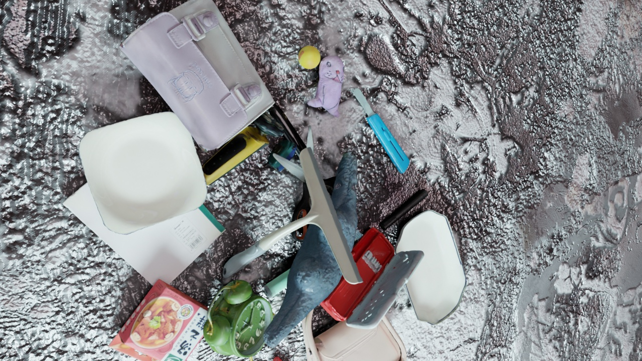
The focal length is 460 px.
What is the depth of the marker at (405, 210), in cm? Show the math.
Edges: (380, 228), (426, 190)
True size across the view ~ 12.6 cm
Size in the image = sqrt((426 - 380)**2 + (228 - 190)**2) = 60 px
Distance from the camera = focal length * true size / size in the image = 460 * 12.6 / 60 = 96.6 cm
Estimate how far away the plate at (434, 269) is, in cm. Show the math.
Edges: (415, 215), (446, 318)
True size across the view ~ 23.7 cm
Size in the image = sqrt((446 - 415)**2 + (318 - 215)**2) = 108 px
Distance from the camera = focal length * true size / size in the image = 460 * 23.7 / 108 = 100.9 cm
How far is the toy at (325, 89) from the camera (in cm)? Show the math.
Edges: (337, 56), (321, 107)
True size across the view ~ 10.0 cm
Size in the image = sqrt((337 - 321)**2 + (107 - 56)**2) = 53 px
Distance from the camera = focal length * true size / size in the image = 460 * 10.0 / 53 = 86.8 cm
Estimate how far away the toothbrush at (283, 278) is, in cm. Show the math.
Edges: (265, 293), (359, 231)
True size across the view ~ 21.7 cm
Size in the image = sqrt((359 - 265)**2 + (293 - 231)**2) = 113 px
Distance from the camera = focal length * true size / size in the image = 460 * 21.7 / 113 = 88.3 cm
